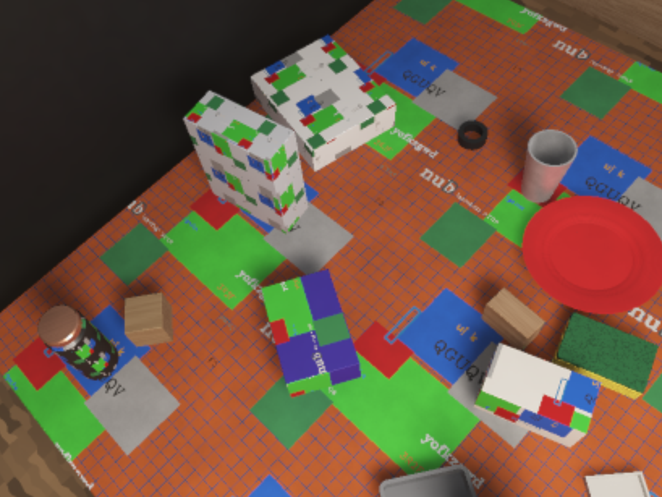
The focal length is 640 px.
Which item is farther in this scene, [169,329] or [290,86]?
[290,86]

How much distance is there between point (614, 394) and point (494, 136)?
1.496 ft

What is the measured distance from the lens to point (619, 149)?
108.5 cm

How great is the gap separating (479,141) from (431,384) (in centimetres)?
42.2

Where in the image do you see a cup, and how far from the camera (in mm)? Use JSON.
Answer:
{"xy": [549, 152], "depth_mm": 1012}

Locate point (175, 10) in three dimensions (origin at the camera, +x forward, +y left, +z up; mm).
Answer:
(1022, 254, 388)

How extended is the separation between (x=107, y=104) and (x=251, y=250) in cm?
33.9

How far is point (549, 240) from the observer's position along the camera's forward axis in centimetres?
100.6

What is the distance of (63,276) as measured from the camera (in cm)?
103.7

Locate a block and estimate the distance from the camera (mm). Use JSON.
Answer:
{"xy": [148, 319], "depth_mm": 925}

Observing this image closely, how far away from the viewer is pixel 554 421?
808 millimetres

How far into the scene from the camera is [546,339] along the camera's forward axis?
0.936 m

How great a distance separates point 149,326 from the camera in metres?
0.920

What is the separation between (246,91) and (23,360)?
2.185 ft

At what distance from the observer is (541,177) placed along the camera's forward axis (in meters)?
0.977

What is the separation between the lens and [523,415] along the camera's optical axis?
0.837 m

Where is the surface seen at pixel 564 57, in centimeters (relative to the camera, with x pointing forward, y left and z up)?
(118.9, -41.7, 34.4)

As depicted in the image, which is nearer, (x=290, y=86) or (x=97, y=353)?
(x=97, y=353)

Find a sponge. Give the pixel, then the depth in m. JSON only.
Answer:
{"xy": [606, 355], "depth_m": 0.886}
